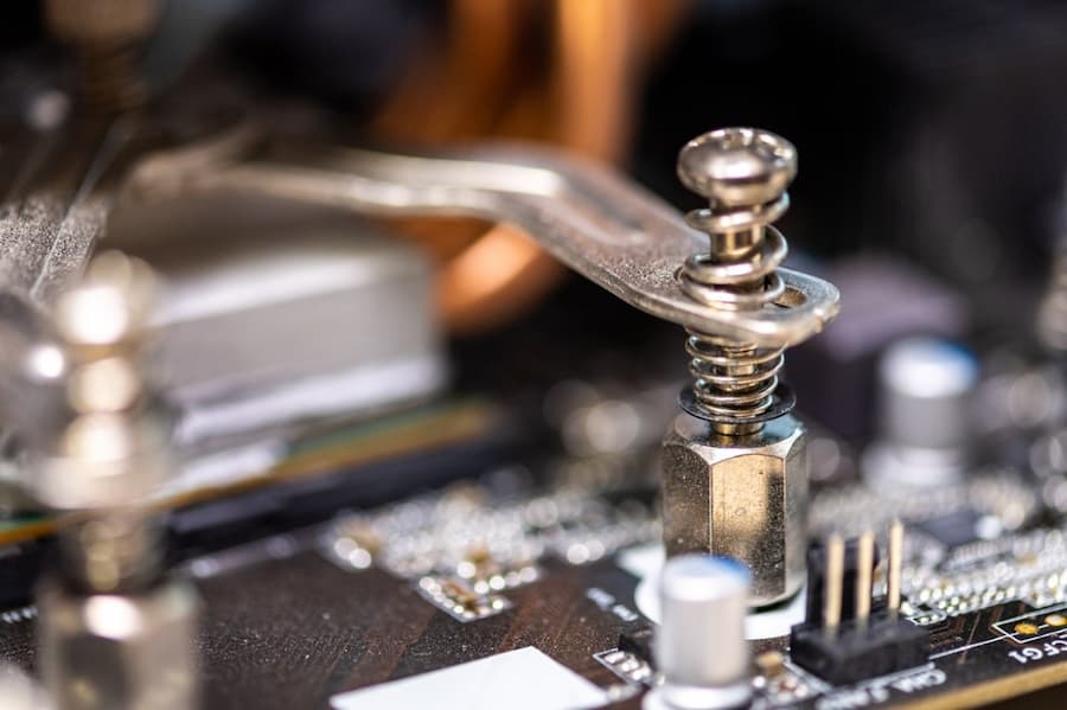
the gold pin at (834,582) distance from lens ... 6 inches.
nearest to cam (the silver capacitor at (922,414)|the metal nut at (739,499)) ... The metal nut.
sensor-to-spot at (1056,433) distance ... 7 inches.
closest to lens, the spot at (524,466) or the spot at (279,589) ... The spot at (279,589).
